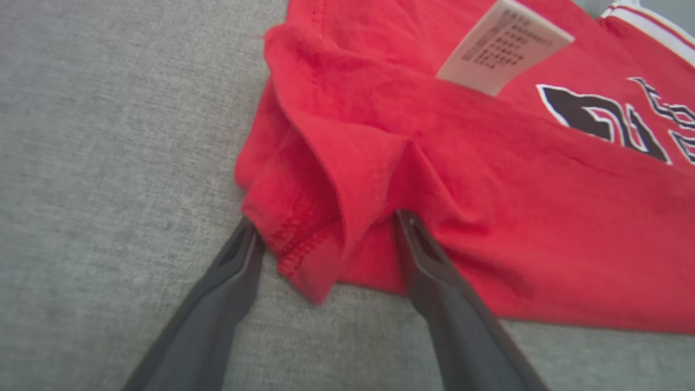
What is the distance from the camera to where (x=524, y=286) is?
0.11 metres

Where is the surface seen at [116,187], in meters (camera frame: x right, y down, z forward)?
(-0.066, -0.002, 0.089)

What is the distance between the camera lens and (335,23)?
145 mm

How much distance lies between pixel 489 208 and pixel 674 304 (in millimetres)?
89

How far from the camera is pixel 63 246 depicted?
79 mm

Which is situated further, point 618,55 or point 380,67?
point 618,55

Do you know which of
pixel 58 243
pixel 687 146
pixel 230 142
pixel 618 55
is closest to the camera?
pixel 58 243

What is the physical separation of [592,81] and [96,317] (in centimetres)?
25.9

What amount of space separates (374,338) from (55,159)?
106 millimetres

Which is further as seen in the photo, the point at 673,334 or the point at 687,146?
the point at 687,146

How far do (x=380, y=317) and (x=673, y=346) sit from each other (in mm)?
124

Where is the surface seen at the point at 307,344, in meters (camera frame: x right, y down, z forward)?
(-0.011, 0.040, 0.086)

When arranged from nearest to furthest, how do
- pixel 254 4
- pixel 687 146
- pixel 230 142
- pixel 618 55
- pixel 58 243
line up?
pixel 58 243 < pixel 230 142 < pixel 254 4 < pixel 687 146 < pixel 618 55

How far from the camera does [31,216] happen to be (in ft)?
0.26

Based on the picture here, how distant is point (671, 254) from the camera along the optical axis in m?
0.13

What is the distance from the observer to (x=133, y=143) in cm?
9.7

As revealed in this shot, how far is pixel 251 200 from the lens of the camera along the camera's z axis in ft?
0.29

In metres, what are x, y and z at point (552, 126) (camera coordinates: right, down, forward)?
(0.082, -0.027, 0.129)

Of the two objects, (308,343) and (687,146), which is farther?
(687,146)

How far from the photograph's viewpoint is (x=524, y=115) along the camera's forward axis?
0.12 m

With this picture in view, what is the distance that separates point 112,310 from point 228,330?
0.03m

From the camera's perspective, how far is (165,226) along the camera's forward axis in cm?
8.8

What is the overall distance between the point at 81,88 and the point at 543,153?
167 mm
